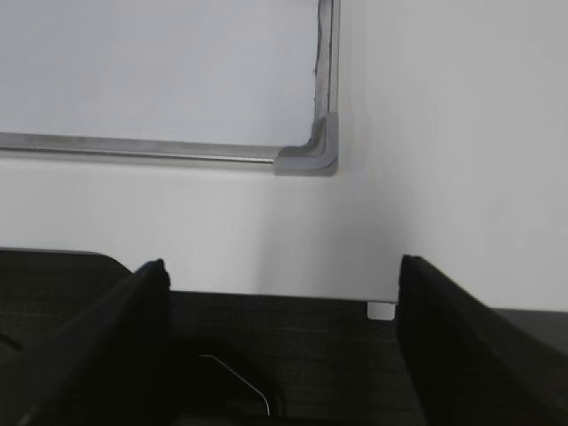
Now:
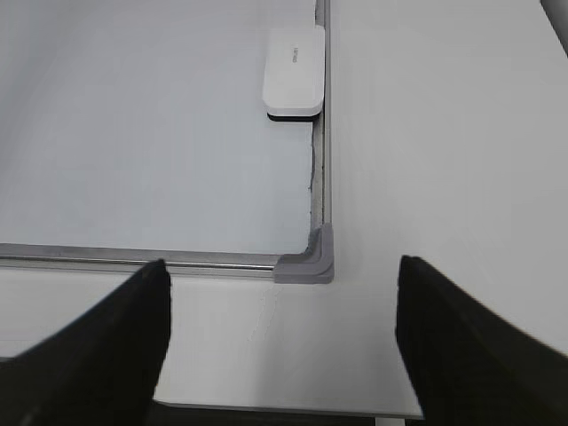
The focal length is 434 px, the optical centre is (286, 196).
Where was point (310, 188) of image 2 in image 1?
[314, 71]
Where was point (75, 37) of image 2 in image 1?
out of view
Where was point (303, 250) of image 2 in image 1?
[306, 142]
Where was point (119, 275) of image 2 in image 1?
[108, 165]
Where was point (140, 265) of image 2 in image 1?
[132, 156]
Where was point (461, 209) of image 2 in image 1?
[479, 95]
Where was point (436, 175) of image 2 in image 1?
[456, 54]
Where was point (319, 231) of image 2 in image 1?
[324, 120]
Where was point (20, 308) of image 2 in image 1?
[11, 199]
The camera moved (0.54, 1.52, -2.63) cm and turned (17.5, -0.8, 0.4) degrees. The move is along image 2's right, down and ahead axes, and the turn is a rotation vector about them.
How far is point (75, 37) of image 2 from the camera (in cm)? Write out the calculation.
Same point in image 1: out of view, so can't triangulate
Estimated depth ≈ 52.9 cm
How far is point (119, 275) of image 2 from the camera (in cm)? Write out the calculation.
Same point in image 1: (108, 165)
Lens distortion: small
Without the rotation = (108, 165) rotated by (-17.5, 0.8, -0.4) degrees = (111, 301)
Shift in y = 301 - 275 = 26 px
Pixels from centre = 301 - 196 = 105 px
Depth = (focal length × move down - pixels from centre × move ahead) / shift = (434 × 1.52 - 105 × (-2.63)) / 26 = (659.68 - (-276.15)) / 26 = 935.83 / 26 = 36.0 cm
